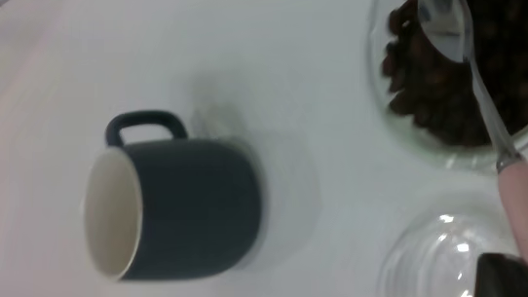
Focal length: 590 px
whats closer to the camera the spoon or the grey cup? The spoon is closer.
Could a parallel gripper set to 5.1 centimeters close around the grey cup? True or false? false
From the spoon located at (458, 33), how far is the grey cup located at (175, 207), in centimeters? I get 19.9 centimeters.
